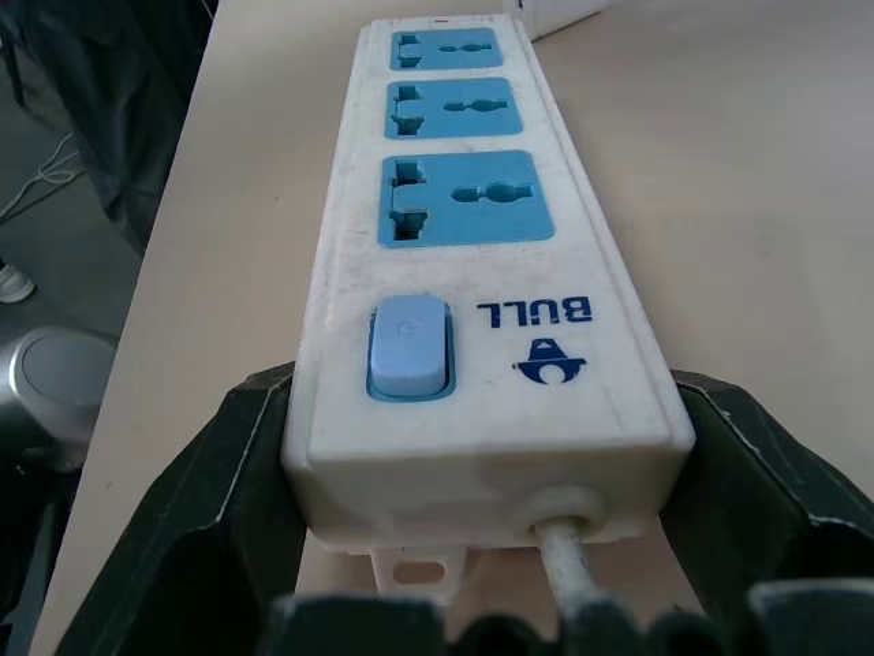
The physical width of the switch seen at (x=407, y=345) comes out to 0.011 m.
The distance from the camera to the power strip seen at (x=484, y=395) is 0.074 m.
